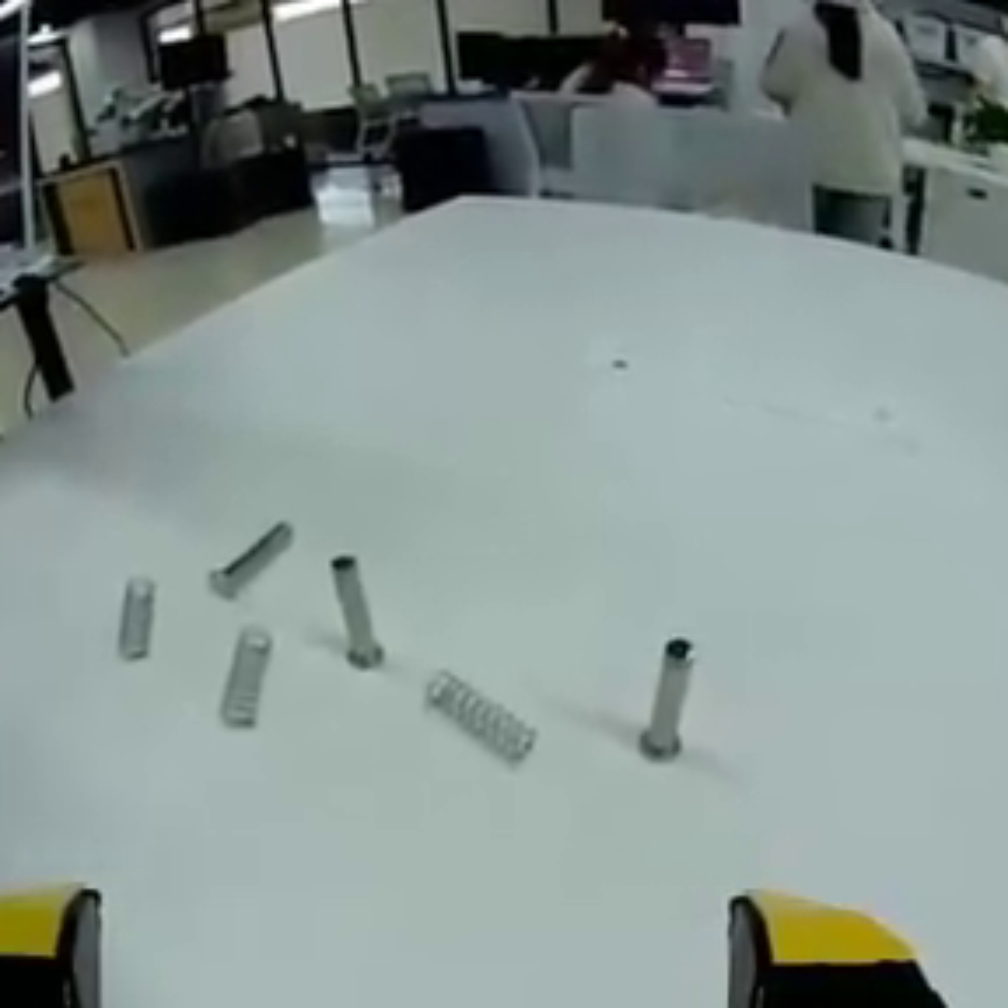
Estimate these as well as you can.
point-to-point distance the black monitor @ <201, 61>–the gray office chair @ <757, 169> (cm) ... 464.4
